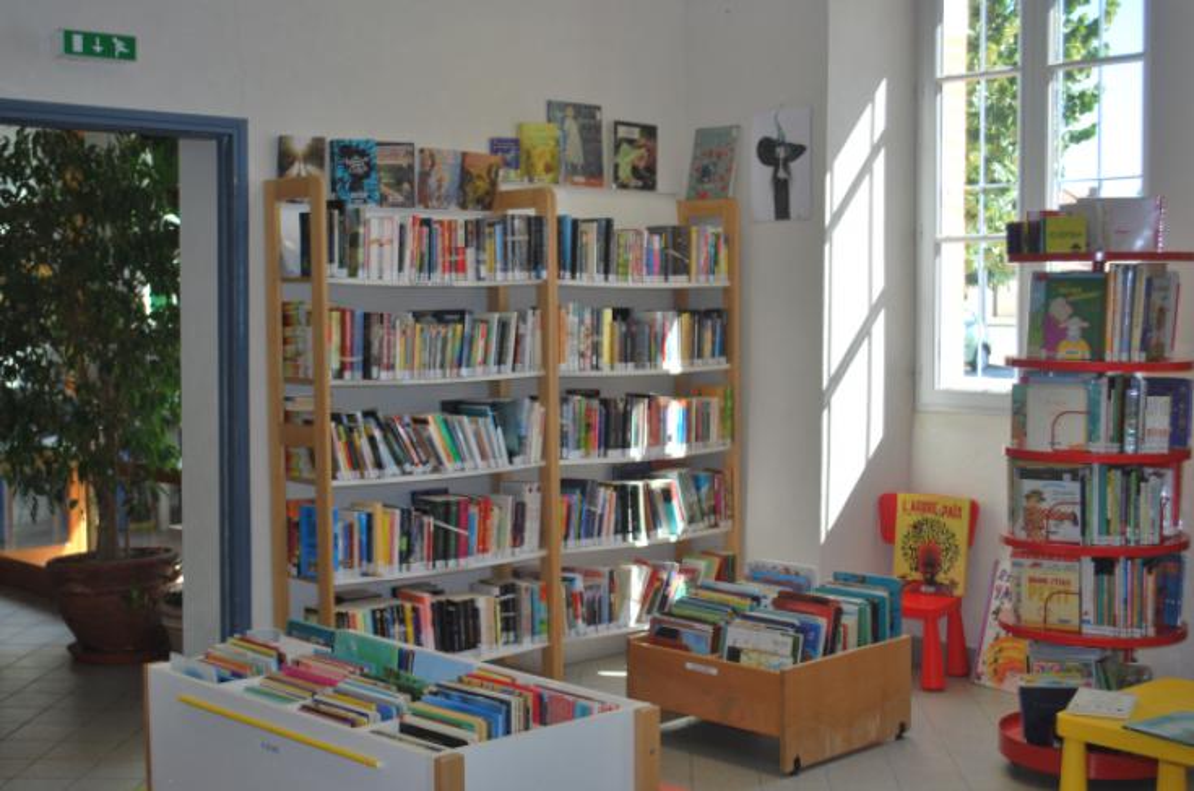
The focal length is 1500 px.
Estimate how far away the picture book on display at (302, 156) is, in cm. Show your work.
Opposite edges: (276, 156), (327, 156)
True size ≈ 19.9 cm
Size in the image = 327 − 276 = 51 px
Depth = focal length × true size ÷ size in the image = 1500 × 19.9 ÷ 51 = 585.3 cm
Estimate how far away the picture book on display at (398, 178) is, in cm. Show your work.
Opposite edges: (396, 141), (396, 207)
True size ≈ 27.1 cm
Size in the image = 207 − 141 = 66 px
Depth = focal length × true size ÷ size in the image = 1500 × 27.1 ÷ 66 = 615.9 cm
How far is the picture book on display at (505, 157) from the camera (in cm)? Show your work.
Opposite edges: (505, 136), (505, 182)
True size ≈ 20.2 cm
Size in the image = 182 − 136 = 46 px
Depth = focal length × true size ÷ size in the image = 1500 × 20.2 ÷ 46 = 658.7 cm
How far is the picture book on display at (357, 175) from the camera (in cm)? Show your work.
Opposite edges: (354, 138), (354, 204)
True size ≈ 26.5 cm
Size in the image = 204 − 138 = 66 px
Depth = focal length × true size ÷ size in the image = 1500 × 26.5 ÷ 66 = 602.3 cm
